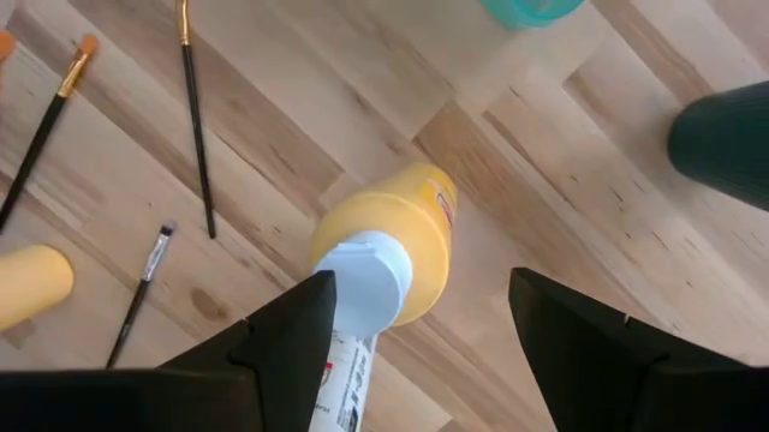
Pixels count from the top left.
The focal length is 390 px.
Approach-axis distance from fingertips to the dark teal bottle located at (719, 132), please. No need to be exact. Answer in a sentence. Measured along the approach axis, the fingertips are short of the dark teal bottle located at (719, 132) by 11 centimeters.
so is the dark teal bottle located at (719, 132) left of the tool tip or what No
